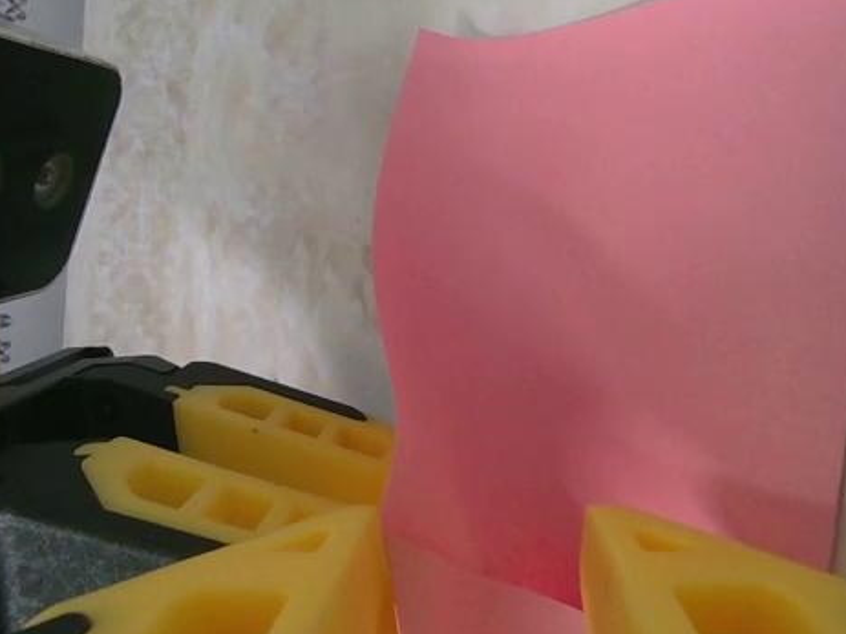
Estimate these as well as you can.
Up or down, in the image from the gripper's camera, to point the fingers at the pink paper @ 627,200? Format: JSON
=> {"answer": "up"}
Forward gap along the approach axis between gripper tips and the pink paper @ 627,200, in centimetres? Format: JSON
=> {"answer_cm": 4.1}
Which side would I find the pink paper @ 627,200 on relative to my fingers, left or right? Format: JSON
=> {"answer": "right"}
